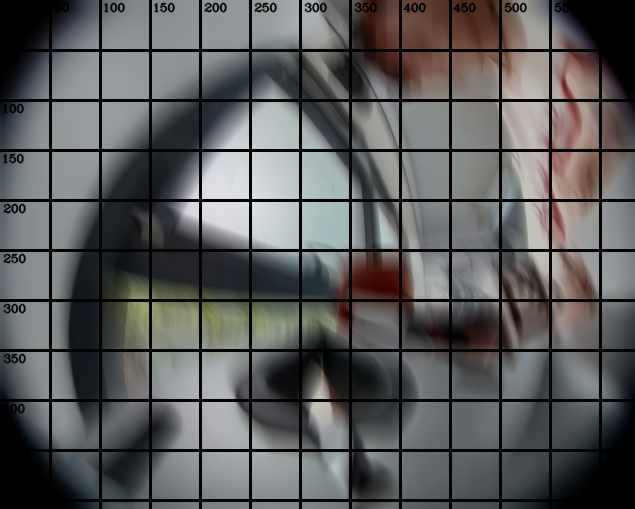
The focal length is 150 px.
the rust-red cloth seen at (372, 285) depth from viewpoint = 13.9 centimetres
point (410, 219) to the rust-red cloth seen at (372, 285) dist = 332.2 centimetres
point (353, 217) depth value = 88.9 centimetres
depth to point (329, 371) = 9.0 centimetres
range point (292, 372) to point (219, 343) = 30.0 centimetres
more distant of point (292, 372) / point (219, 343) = point (219, 343)
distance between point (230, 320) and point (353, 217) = 81.3 centimetres
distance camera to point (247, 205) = 33.0 centimetres
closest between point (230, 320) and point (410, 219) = point (230, 320)
